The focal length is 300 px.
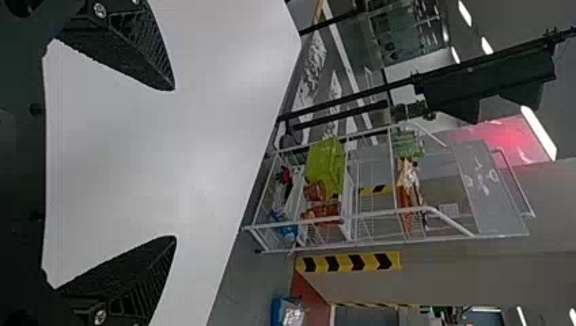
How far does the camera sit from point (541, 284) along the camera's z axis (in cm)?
191.8

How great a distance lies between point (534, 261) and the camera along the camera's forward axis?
5.746ft

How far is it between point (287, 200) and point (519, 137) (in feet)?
6.06

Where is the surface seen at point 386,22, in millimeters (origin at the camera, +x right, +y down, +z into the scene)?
(2684, -3982, 8370)

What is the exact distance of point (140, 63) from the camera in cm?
16.2

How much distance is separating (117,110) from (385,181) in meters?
2.36

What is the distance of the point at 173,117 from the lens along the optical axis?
415 millimetres

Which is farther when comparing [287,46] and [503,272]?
[503,272]

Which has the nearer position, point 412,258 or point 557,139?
point 412,258

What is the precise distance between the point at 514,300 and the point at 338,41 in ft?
15.36

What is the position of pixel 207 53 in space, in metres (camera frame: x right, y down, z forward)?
(-0.149, -0.189, 0.514)

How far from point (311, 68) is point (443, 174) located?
83.51 inches

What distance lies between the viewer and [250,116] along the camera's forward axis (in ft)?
1.99

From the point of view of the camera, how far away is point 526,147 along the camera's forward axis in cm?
217.4

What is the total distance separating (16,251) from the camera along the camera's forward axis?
0.09 metres

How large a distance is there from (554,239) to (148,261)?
225.1 cm

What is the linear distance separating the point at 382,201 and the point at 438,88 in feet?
3.17

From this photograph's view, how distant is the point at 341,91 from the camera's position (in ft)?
15.85

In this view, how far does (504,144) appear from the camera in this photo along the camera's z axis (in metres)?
2.27

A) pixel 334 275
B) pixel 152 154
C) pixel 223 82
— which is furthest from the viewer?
pixel 334 275

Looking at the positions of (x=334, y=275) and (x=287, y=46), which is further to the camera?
(x=334, y=275)

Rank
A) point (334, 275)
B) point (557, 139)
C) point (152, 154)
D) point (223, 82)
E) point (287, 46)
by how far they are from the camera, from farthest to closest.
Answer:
point (557, 139)
point (334, 275)
point (287, 46)
point (223, 82)
point (152, 154)

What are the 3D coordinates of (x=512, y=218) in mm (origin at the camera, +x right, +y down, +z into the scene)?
(1084, 277, 1437)
